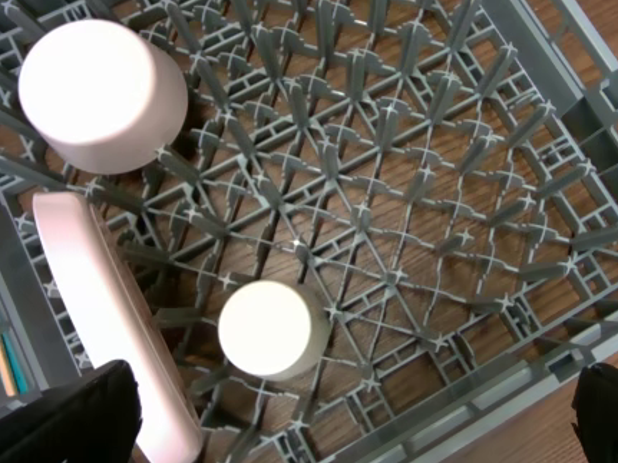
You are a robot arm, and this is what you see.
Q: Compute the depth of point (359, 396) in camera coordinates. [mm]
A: 380mm.
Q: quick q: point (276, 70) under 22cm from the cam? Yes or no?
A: No.
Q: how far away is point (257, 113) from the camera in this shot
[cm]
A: 42.1cm.
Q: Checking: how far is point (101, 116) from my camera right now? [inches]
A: 13.6in.
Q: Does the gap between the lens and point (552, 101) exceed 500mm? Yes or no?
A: No.
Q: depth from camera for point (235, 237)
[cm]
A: 41.3cm.
